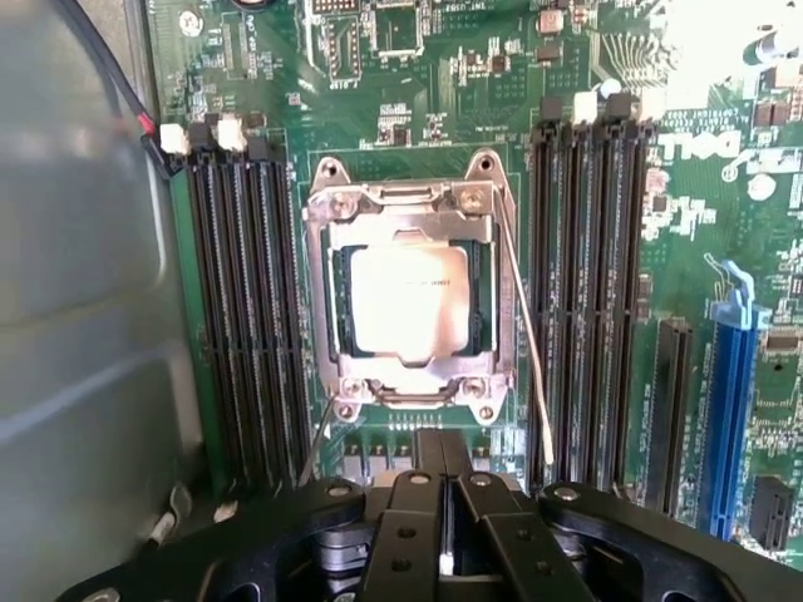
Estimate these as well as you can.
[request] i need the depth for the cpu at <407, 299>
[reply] Approximately 182mm.
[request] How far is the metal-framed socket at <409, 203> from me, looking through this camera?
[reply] Approximately 176mm.
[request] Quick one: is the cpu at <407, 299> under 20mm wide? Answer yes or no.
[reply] No.
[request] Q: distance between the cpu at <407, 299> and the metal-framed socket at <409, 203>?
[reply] Approximately 34mm.
